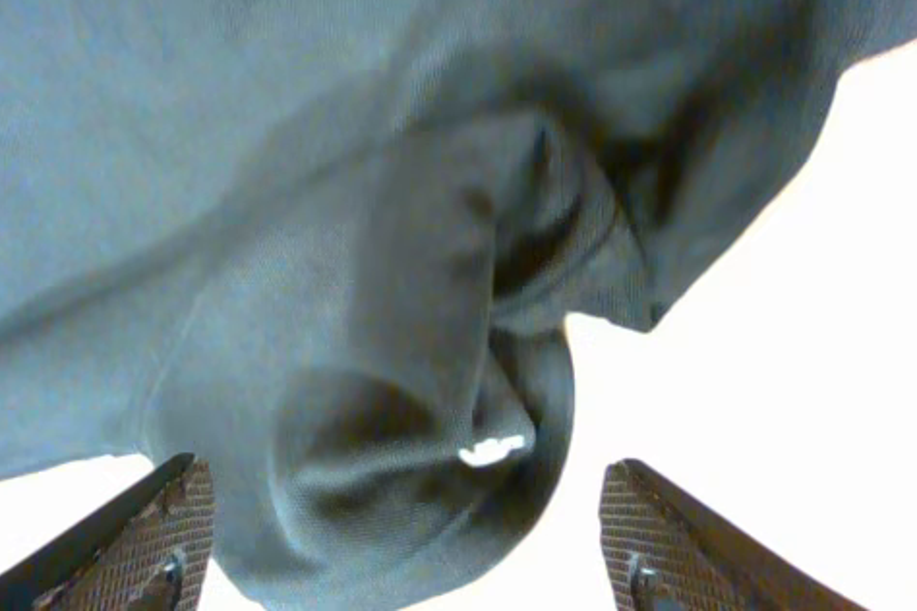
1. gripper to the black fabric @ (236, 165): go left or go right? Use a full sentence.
Relative to the end effector, the black fabric @ (236, 165) falls on the left.
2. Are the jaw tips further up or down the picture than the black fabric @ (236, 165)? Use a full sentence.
The jaw tips are further down in the picture.
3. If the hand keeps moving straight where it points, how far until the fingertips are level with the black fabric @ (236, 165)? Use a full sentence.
Counting only the direction the gripper points, the black fabric @ (236, 165) is ahead of the jaw tips by 108 millimetres.
